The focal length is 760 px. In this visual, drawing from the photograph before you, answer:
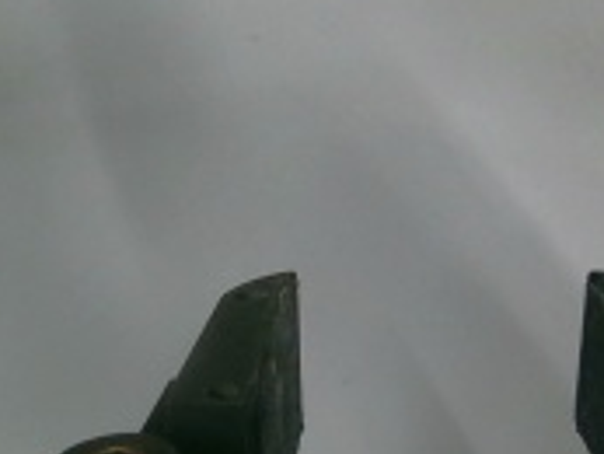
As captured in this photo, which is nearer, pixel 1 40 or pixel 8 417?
pixel 8 417

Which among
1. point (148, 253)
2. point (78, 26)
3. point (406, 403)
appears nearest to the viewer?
point (406, 403)

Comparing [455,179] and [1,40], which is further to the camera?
[1,40]

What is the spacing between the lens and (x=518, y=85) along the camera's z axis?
8.52 inches

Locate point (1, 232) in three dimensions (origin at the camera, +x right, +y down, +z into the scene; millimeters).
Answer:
(-86, 2, 231)

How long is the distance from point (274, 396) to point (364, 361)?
0.292 feet

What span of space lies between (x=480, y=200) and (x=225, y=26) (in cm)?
11.6

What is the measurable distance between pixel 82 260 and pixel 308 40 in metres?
0.099

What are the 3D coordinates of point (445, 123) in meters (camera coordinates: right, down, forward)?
(0.041, -0.029, 0.214)

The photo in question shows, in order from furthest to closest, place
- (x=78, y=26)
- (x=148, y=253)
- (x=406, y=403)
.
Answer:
(x=78, y=26) → (x=148, y=253) → (x=406, y=403)

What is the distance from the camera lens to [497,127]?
20.8 cm

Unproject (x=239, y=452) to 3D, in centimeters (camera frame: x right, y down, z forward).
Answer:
(-0.6, 2.2, 7.2)

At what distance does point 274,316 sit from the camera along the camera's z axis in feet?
0.311

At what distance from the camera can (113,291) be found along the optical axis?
0.675 feet

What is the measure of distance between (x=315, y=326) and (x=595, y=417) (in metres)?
0.096

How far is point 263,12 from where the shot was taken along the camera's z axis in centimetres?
26.5

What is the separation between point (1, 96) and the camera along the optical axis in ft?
0.888

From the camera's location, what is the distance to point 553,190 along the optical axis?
190mm

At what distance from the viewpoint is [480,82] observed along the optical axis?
221mm

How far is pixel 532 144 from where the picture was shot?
201mm

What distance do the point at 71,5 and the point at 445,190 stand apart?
0.555ft

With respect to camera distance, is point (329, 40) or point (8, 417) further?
point (329, 40)
